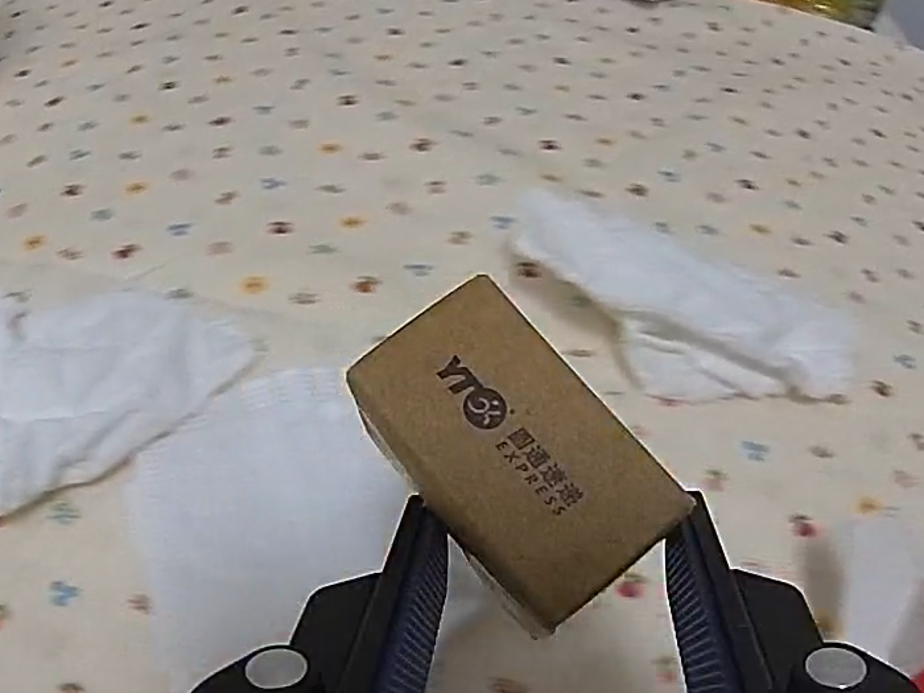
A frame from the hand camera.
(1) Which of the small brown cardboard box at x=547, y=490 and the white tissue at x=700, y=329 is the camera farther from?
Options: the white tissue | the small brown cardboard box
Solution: the white tissue
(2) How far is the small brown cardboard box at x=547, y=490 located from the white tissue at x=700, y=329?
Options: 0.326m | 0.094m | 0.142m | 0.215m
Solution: 0.142m
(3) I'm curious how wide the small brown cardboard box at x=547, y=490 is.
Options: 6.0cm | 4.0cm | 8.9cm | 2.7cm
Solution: 2.7cm
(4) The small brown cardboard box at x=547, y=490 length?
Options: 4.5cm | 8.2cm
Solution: 4.5cm
